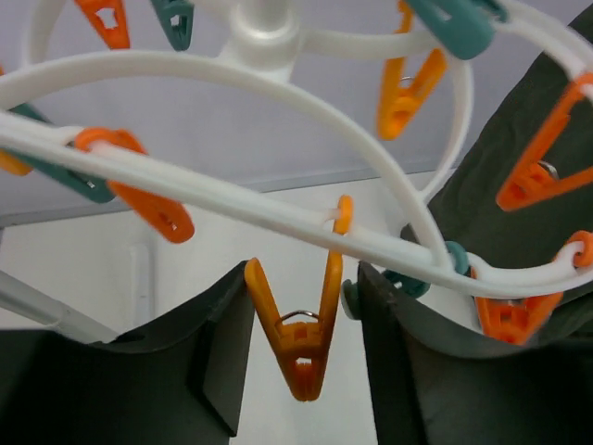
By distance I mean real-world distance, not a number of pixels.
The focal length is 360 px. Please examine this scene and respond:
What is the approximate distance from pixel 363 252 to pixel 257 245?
536 millimetres

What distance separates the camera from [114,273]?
0.61m

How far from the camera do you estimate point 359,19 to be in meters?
0.46

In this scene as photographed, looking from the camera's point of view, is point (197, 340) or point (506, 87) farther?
point (506, 87)

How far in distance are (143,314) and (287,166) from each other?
0.35m

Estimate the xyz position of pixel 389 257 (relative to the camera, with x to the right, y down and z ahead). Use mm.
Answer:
(26, 10, 108)

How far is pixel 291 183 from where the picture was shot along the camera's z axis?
2.310 ft

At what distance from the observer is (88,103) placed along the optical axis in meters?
0.49

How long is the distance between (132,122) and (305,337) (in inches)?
20.09

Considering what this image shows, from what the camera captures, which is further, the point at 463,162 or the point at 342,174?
the point at 342,174

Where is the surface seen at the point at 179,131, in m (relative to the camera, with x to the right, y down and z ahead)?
(-0.191, -0.144, 0.565)

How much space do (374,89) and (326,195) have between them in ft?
0.69

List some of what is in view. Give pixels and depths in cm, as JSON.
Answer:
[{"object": "empty orange peg", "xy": [298, 336], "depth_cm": 13.4}]

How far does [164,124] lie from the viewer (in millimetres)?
548

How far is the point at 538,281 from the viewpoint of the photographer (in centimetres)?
12.1

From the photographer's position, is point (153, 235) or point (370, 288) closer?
point (370, 288)

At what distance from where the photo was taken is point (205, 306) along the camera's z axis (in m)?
0.10

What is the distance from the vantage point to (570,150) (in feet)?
1.08
